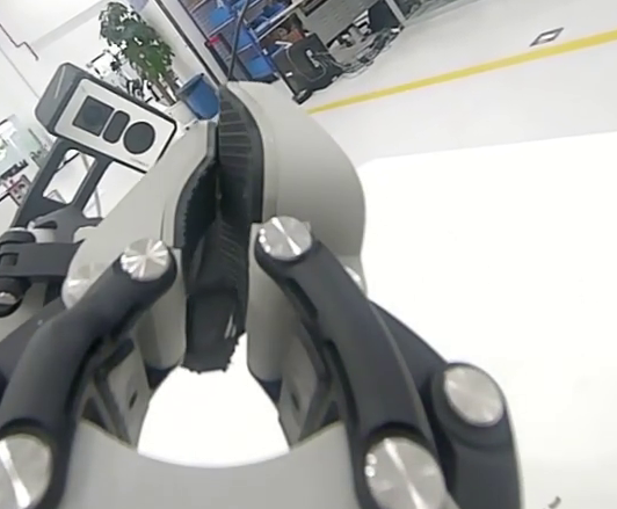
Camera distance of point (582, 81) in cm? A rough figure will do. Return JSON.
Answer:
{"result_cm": 213}
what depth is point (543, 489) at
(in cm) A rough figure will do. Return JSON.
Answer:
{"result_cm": 39}
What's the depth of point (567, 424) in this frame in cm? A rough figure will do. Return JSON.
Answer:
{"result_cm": 40}
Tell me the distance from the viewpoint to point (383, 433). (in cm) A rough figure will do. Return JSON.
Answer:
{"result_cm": 8}
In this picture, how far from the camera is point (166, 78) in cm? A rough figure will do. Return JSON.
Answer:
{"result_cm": 542}
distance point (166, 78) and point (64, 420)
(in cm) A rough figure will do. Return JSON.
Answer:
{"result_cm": 592}
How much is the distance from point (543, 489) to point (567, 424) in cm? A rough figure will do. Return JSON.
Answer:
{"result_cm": 4}
